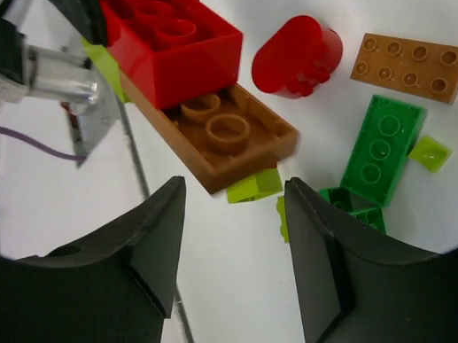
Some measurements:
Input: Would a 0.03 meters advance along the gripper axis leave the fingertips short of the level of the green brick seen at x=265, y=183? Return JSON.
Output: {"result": true}
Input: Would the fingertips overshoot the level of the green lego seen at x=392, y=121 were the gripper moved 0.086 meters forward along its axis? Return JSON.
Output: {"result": true}
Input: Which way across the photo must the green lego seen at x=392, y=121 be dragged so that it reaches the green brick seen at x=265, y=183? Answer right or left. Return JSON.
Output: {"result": "left"}
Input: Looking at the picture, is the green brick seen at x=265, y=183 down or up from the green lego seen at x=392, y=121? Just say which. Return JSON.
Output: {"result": "down"}
